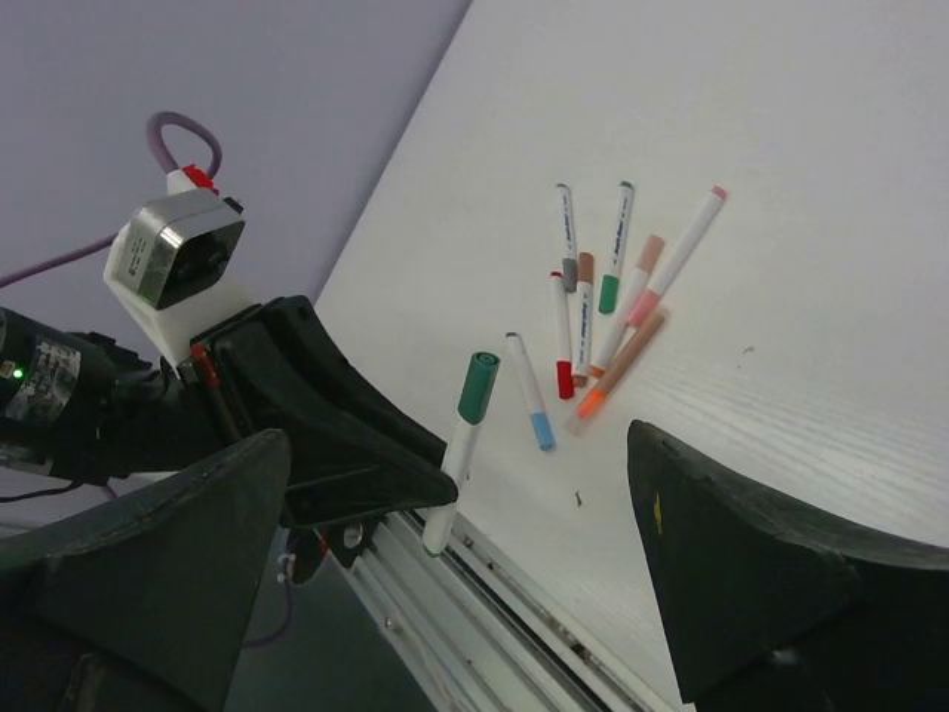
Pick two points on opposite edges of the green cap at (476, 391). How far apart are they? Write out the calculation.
Physical span ≈ 3.1 cm
Edge pixels: (468, 422), (487, 351)
Span in pixels = √((487 - 468)² + (422 - 351)²) = 73 px
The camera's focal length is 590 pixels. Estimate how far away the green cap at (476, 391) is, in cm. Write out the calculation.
Distance from the camera = focal length · physical span / span in pixels = 590 · 3.1 / 73 = 25.1 cm
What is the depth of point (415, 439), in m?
0.28
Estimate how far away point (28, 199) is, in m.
0.66
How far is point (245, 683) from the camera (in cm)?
66.2
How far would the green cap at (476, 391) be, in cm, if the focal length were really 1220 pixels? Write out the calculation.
Distance from the camera = focal length · physical span / span in pixels = 1220 · 3.1 / 73 = 51.8 cm
